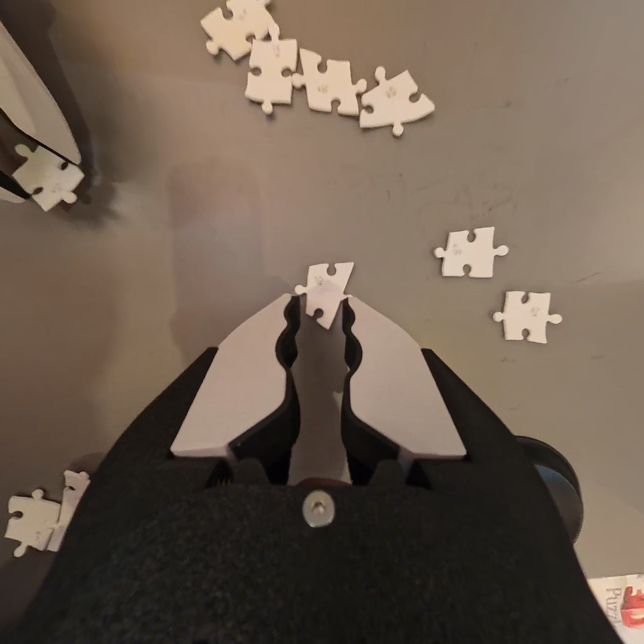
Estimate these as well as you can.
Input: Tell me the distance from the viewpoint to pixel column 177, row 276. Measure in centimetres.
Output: Seen from the camera, pixel column 177, row 276 lies at a depth of 15.7 cm.
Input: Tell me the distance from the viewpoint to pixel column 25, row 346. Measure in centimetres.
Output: Seen from the camera, pixel column 25, row 346 lies at a depth of 16.0 cm.
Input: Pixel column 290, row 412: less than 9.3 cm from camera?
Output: yes
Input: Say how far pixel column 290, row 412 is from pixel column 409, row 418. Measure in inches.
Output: Measured in 3D, the distance from pixel column 290, row 412 to pixel column 409, row 418 is 1.2 in.
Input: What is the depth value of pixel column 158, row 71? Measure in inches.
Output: The estimated depth of pixel column 158, row 71 from the camera is 5.7 in.
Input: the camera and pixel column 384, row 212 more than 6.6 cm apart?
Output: yes
